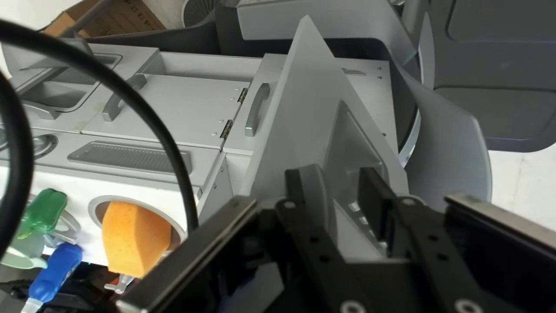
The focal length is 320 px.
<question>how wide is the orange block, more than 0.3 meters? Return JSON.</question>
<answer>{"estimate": false}</answer>
